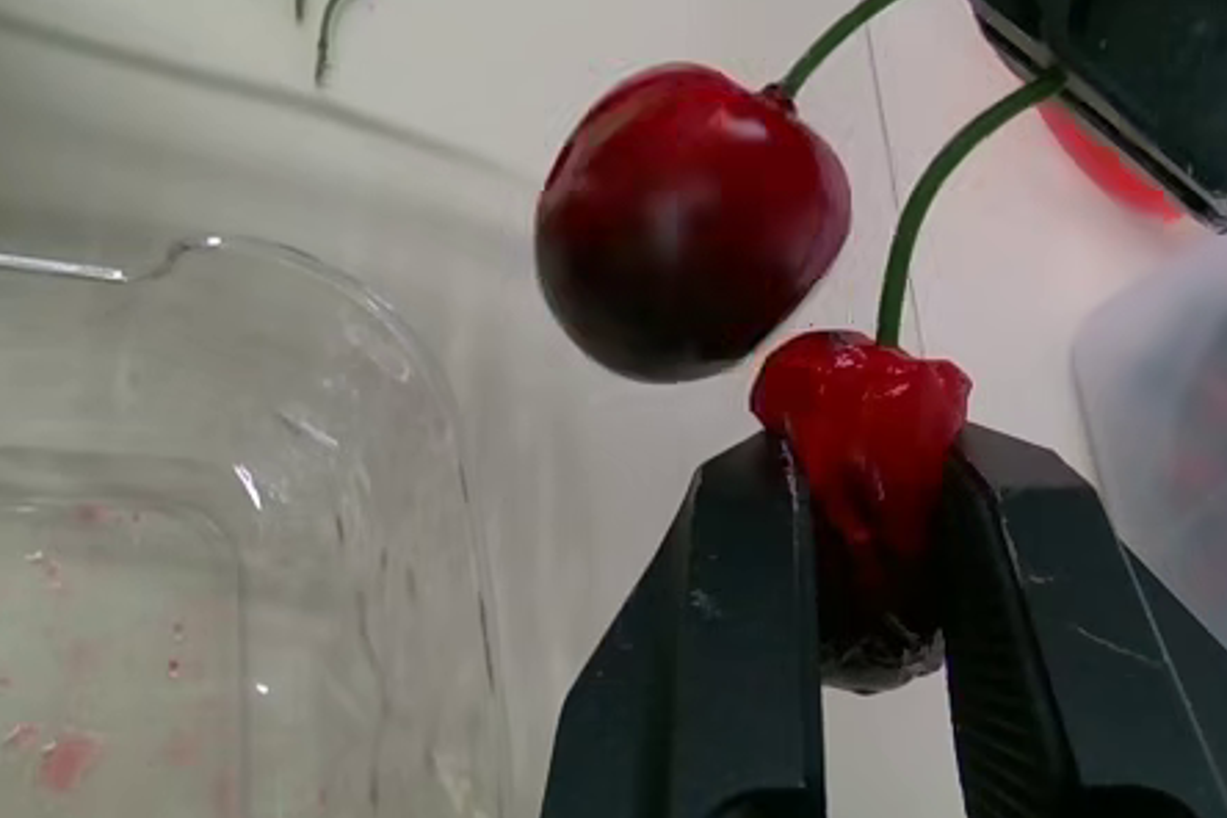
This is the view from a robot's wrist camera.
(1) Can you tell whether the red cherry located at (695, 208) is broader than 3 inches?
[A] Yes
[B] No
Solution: B
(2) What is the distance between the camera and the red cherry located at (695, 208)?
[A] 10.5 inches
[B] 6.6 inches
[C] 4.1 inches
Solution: C
